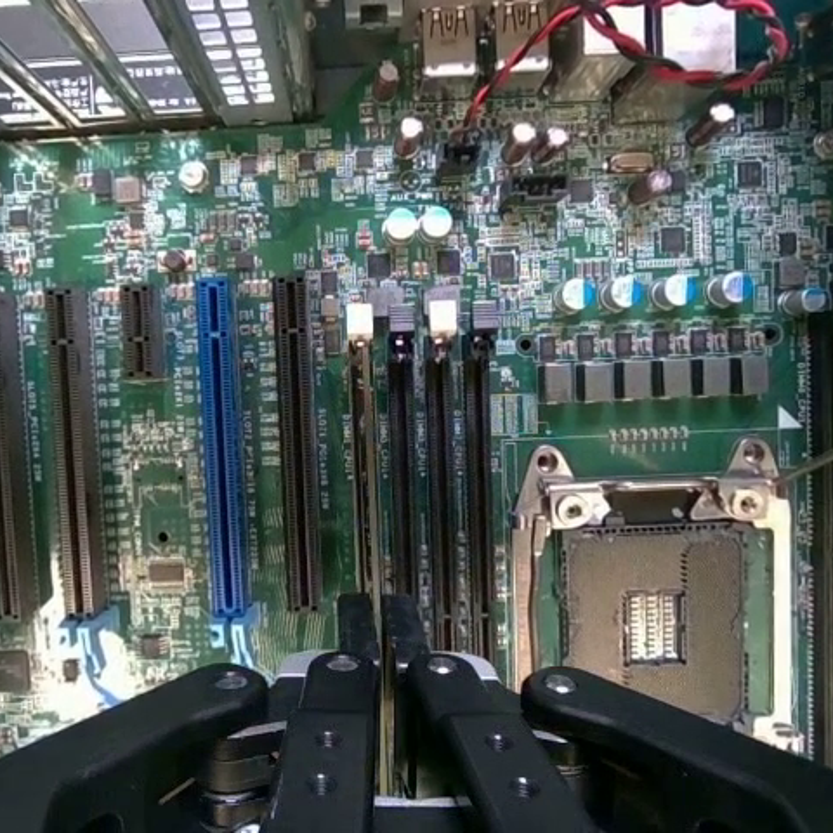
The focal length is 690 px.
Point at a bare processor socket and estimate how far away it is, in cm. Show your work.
Pixel: (655, 615)
Opposite edges: (517, 599), (791, 592)
Size in pixels = √((791 - 517)² + (599 - 592)²) = 274 px
Actual size ≈ 7.7 cm
Distance = focal length × actual size / size in pixels = 690 × 7.7 / 274 = 19.4 cm
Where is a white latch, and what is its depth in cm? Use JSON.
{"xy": [360, 320], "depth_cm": 17.1}
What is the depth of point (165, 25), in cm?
13.5
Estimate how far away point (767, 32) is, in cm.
17.7
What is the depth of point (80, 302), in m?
0.187
